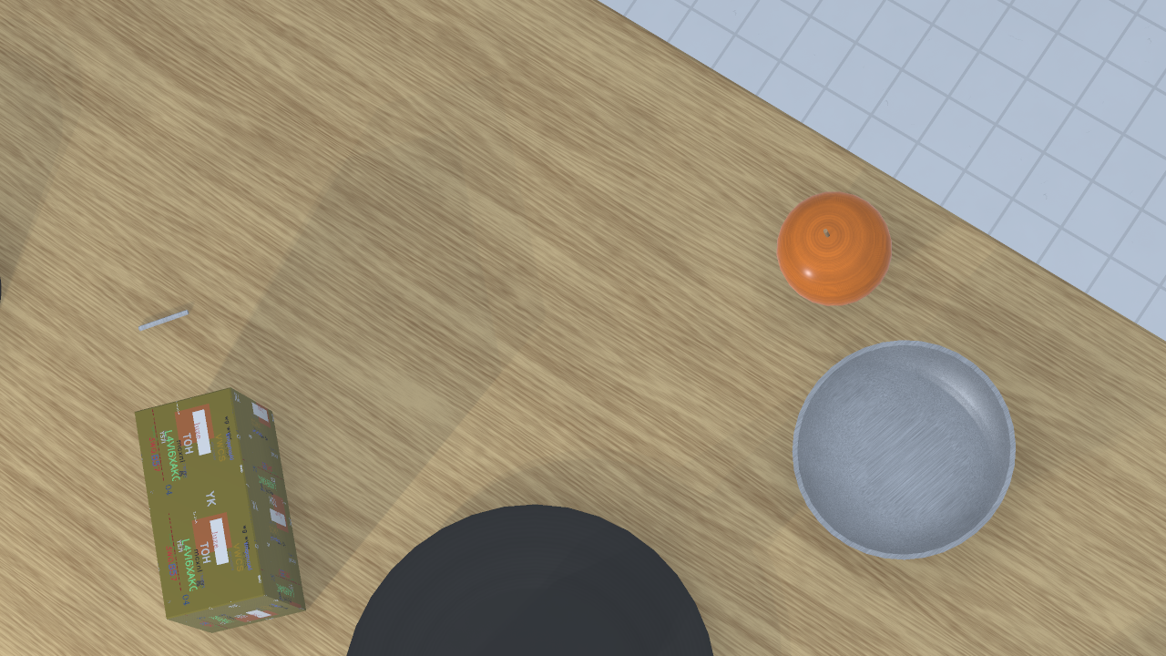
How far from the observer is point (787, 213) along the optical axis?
62.39 inches

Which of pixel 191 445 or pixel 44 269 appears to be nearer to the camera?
pixel 191 445

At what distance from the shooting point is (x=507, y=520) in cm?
156.3

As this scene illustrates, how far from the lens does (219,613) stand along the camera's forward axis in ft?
5.077

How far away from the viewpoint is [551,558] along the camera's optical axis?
155.8 cm

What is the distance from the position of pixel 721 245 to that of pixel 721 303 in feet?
0.123

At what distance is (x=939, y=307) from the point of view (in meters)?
1.551

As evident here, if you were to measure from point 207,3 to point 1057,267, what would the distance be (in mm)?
1061

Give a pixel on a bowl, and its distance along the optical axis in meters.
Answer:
[904,449], 1.532 meters

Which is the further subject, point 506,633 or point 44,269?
point 44,269

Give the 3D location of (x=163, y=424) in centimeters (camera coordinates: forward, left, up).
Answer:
(155.9, 25.7, -5.9)

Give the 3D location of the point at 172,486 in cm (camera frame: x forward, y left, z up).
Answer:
(154.8, 24.9, -9.7)

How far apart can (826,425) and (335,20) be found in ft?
1.421

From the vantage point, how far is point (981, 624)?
1.503 metres

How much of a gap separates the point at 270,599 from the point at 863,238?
41.6 centimetres

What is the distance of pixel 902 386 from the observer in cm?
153.2

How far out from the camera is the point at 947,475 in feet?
4.995
